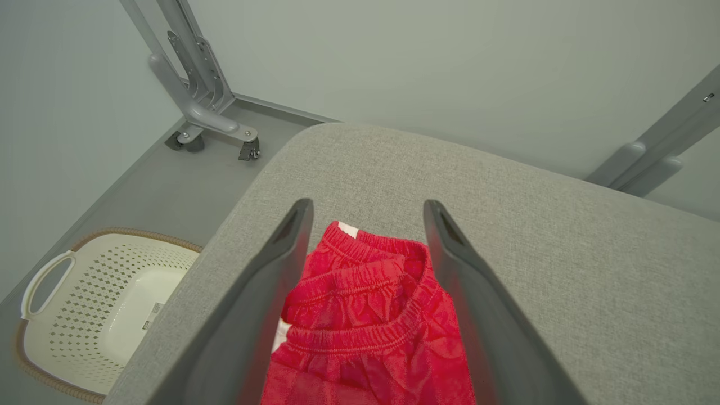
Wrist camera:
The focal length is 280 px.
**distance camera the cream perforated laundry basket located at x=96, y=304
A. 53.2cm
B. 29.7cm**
A

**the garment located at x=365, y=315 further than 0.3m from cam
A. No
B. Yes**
A

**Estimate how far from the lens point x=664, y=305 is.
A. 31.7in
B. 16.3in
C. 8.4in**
C

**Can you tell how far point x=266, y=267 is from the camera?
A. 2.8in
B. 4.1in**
A

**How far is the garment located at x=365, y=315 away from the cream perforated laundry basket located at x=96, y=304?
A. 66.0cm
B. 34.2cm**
A

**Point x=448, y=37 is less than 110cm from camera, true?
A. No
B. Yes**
B

